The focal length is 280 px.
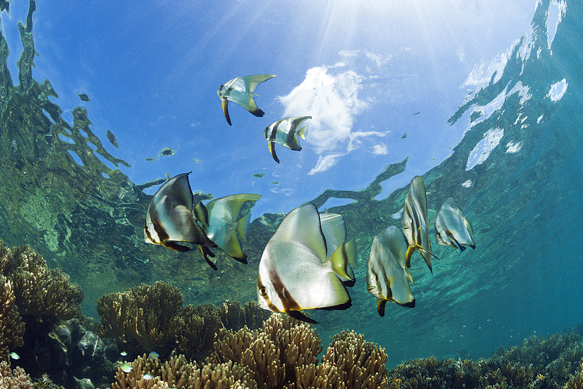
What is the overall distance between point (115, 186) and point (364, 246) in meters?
13.9

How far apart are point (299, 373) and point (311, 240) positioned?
242cm

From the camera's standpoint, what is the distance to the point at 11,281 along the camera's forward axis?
4.99 m

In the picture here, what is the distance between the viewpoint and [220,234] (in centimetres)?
217

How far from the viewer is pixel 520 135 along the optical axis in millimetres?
13898

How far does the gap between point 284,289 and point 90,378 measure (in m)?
6.92

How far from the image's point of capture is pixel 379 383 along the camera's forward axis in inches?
133

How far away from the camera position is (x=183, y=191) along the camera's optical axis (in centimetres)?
199

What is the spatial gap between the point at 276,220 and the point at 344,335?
10694 millimetres

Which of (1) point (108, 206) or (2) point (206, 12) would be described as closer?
(2) point (206, 12)

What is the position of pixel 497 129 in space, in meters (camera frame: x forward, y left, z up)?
(12.86, -9.28, 2.92)

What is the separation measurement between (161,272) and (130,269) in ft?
8.10

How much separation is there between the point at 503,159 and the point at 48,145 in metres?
21.4

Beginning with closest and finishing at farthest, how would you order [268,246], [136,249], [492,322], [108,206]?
[268,246] < [108,206] < [136,249] < [492,322]

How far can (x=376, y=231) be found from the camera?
16.3 metres

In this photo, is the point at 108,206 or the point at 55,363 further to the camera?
the point at 108,206

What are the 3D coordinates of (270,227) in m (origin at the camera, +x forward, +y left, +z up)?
(15.21, 1.11, -1.78)

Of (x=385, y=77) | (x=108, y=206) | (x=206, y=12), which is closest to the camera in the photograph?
(x=206, y=12)

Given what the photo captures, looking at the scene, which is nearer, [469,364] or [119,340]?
[119,340]

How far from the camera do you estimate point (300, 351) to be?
3.53 metres

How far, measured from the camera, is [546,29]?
1123 cm

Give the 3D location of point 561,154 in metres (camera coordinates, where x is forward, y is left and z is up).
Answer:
(16.77, -15.91, 2.33)

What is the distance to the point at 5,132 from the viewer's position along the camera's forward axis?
12.1 meters
